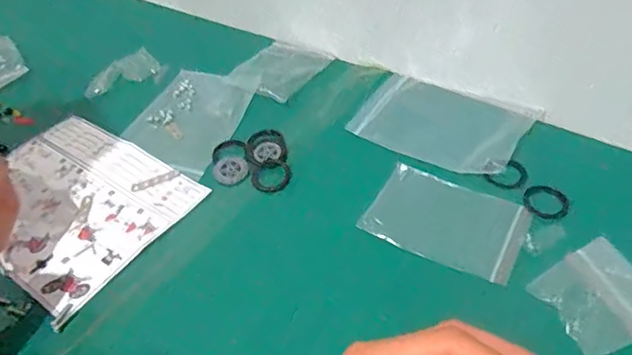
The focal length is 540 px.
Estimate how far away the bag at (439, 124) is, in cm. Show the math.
Endpoints: (365, 101), (514, 151)
Physical span ≈ 16.1 cm
Span in the image = √((514 - 365)² + (151 - 101)²) = 157 px
Distance = focal length × physical span / span in the image = 540 × 16.1 / 157 = 55.4 cm
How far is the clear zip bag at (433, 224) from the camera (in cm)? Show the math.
Endpoints: (375, 197), (521, 248)
Physical span ≈ 13.4 cm
Span in the image = √((521 - 375)² + (248 - 197)²) = 155 px
Distance = focal length × physical span / span in the image = 540 × 13.4 / 155 = 46.7 cm
